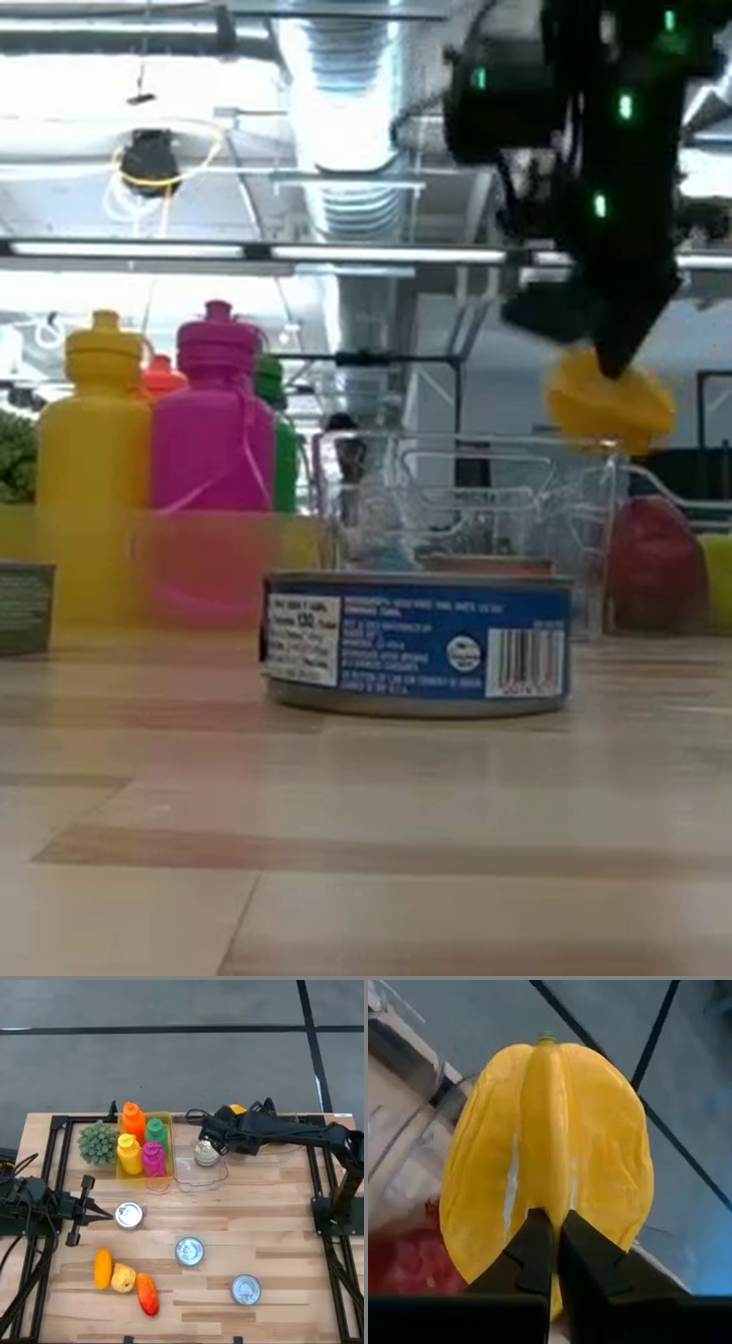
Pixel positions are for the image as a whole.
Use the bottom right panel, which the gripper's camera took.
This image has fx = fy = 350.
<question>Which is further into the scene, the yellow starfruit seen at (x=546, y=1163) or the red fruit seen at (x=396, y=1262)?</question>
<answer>the red fruit</answer>
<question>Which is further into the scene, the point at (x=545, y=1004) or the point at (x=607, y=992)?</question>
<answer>the point at (x=607, y=992)</answer>
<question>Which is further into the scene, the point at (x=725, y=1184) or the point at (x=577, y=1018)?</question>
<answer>the point at (x=725, y=1184)</answer>
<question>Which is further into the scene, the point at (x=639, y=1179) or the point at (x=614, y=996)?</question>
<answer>the point at (x=614, y=996)</answer>
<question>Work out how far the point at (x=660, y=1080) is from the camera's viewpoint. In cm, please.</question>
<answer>226 cm</answer>
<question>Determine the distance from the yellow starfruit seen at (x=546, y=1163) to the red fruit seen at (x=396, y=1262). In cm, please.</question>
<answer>11 cm</answer>
